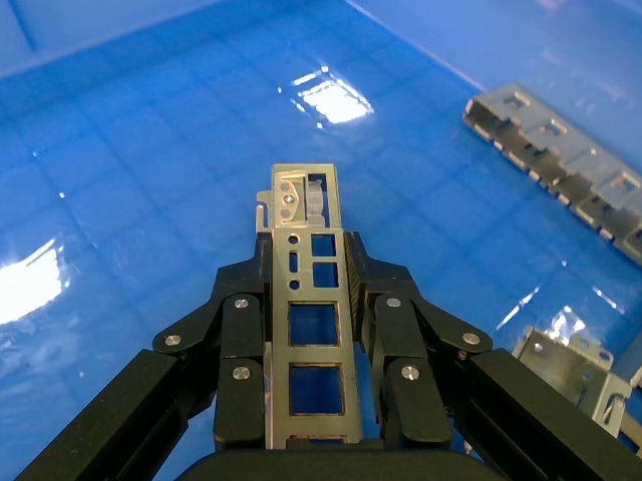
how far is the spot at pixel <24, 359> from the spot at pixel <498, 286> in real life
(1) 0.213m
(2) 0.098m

1

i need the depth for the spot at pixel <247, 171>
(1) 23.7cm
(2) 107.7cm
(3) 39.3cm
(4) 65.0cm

1

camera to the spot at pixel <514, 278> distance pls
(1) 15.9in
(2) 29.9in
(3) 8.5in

3

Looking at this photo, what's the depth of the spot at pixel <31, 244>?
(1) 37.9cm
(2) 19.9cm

2

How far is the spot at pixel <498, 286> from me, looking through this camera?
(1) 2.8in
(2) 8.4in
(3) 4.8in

2

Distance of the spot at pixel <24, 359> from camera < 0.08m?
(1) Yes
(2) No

2

